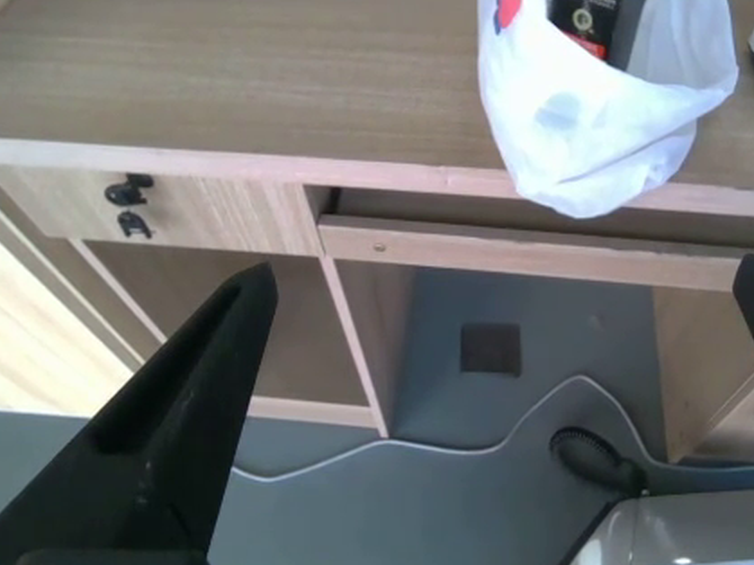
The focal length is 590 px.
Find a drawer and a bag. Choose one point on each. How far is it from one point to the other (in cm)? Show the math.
Drawer: pixel (202, 213), depth: about 51.4 cm
Bag: pixel (594, 123), depth: about 34.2 cm
Difference in the image plane: about 30.1 cm
Depth difference = 51.4 - 34.2 = 17.2 cm
Total distance = sqrt(difference in the image plane^2 + depth difference^2) = sqrt(30.1^2 + 17.2^2) = 34.7 cm
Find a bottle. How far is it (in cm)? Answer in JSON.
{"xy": [598, 11], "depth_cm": 40.8}
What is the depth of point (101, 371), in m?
0.777
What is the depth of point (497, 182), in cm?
42.9
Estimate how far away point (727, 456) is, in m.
0.906
